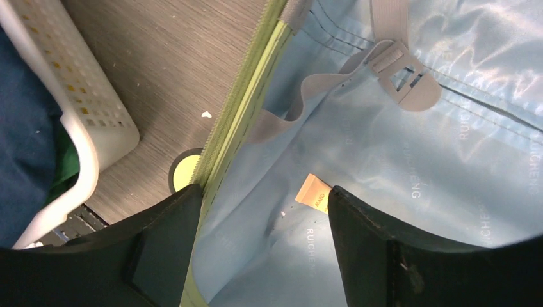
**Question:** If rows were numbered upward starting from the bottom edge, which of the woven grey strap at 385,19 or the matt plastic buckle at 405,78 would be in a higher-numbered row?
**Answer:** the woven grey strap

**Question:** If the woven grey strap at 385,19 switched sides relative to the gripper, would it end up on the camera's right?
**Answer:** no

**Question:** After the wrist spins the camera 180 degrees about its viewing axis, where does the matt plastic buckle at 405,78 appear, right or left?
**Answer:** left

